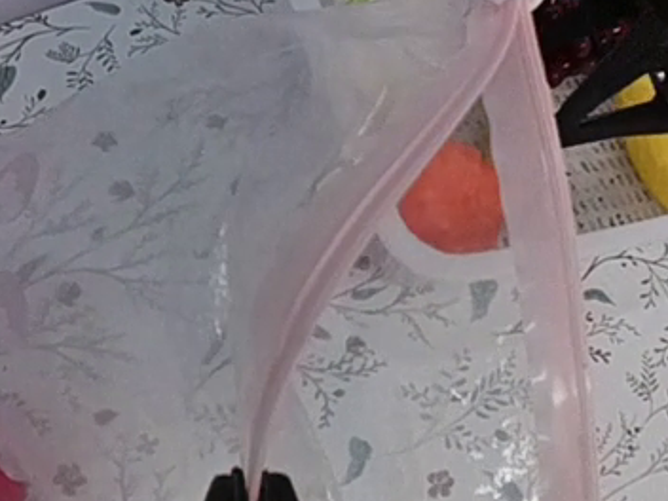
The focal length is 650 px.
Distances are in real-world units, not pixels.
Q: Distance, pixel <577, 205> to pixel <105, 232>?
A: 12.7 inches
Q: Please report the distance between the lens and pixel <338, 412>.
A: 13.5 inches
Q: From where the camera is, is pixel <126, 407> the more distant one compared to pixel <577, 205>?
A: No
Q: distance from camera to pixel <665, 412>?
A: 15.4 inches
